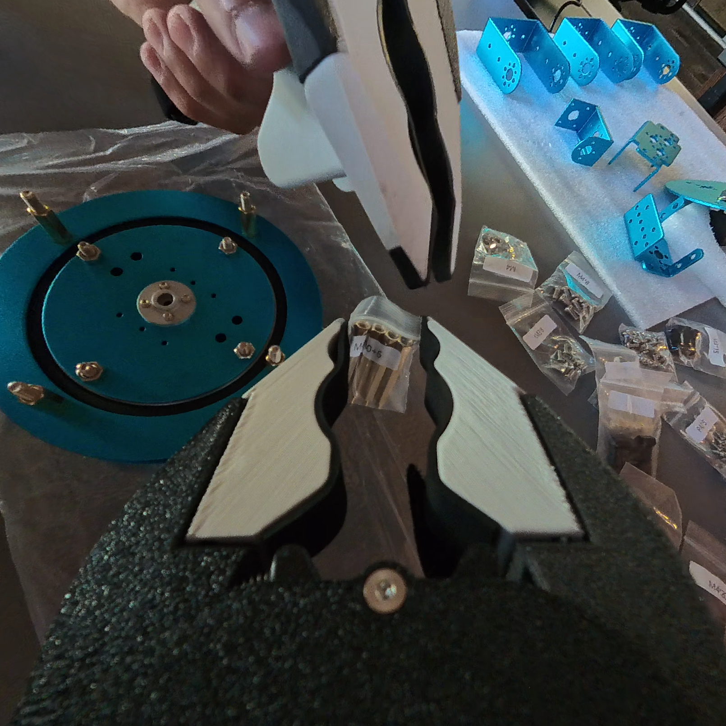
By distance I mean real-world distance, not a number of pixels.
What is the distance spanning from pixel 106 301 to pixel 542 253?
0.813 feet

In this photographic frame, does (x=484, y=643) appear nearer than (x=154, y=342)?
Yes

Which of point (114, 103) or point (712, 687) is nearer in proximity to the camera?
point (712, 687)

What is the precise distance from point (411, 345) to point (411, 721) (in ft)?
0.359

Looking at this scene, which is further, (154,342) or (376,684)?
(154,342)

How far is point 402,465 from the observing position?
169 millimetres

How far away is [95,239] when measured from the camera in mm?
157

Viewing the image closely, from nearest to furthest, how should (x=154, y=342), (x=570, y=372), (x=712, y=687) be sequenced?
(x=712, y=687), (x=154, y=342), (x=570, y=372)

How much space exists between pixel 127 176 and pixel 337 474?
209 mm

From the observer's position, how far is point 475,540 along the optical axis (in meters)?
0.067

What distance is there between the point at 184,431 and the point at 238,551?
84 mm

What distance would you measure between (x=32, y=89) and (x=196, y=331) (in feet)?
0.611

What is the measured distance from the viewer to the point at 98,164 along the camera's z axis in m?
0.198

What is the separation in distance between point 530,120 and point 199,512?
14.37 inches

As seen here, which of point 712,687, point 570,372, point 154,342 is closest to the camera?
point 712,687

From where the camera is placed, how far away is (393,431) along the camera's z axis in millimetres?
174

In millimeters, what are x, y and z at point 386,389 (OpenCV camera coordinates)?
(10, 11, 144)

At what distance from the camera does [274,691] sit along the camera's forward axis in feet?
0.144

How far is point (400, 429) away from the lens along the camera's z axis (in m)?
0.176

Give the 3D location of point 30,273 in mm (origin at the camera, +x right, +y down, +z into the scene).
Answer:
(-124, -34, 147)

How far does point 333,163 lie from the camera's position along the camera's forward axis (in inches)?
4.55

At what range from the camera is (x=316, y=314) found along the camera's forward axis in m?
0.163

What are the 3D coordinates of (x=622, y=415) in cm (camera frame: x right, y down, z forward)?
(14.5, 2.9, 19.1)
